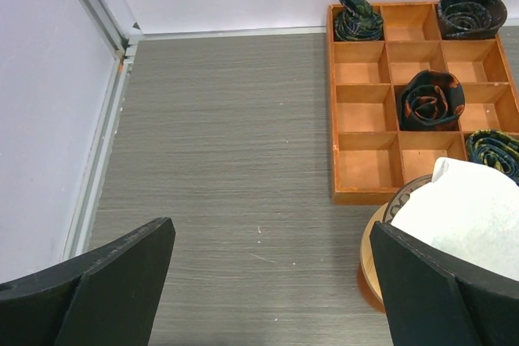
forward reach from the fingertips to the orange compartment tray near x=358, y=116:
34.2 cm
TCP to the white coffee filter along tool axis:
5.2 cm
